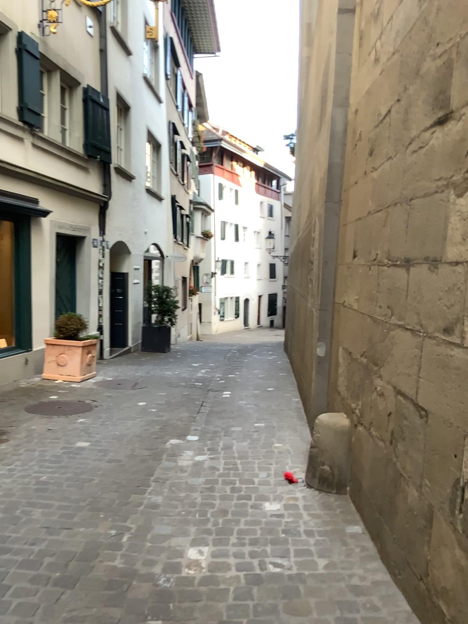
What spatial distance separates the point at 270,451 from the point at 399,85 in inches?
109

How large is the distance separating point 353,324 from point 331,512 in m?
1.22

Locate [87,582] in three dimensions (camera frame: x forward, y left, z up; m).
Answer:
(2.25, 0.63, -1.21)

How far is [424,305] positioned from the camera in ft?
7.02

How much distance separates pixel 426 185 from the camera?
7.18 feet

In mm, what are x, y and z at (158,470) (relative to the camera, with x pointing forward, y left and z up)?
(3623, 523, -1159)

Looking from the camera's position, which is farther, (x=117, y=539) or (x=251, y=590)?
(x=117, y=539)

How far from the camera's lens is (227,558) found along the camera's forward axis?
2482mm

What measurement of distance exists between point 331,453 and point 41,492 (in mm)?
1842

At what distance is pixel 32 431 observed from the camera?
4.35 metres

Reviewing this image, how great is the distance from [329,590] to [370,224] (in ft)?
6.50

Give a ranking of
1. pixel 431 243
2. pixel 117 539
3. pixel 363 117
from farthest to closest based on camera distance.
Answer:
1. pixel 363 117
2. pixel 117 539
3. pixel 431 243

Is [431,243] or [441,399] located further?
[431,243]

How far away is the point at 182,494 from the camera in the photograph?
3.22m

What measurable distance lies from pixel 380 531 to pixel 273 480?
1.10 metres

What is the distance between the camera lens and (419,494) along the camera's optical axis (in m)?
2.08

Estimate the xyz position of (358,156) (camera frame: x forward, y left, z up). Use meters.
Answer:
(3.66, -0.89, 1.06)

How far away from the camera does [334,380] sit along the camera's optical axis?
4098 mm

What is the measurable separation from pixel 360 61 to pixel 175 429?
3361mm

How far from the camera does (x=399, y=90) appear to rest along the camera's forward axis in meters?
2.66

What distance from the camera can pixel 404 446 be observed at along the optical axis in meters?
2.28

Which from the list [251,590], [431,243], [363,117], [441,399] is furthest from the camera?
[363,117]
